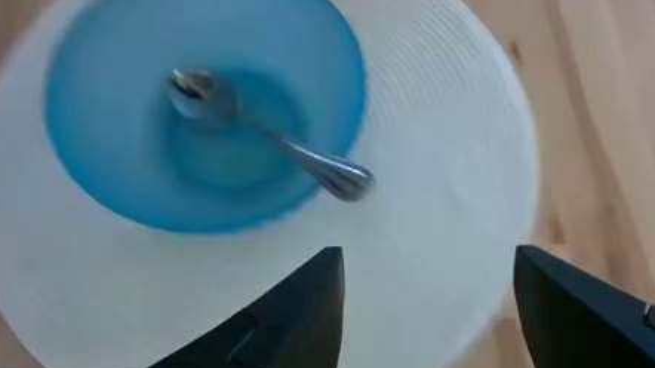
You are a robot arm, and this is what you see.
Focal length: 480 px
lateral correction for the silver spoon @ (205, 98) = 13.2 cm to the left
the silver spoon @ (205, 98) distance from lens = 30.9 cm
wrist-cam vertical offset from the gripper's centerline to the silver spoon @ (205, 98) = 0.2 cm up
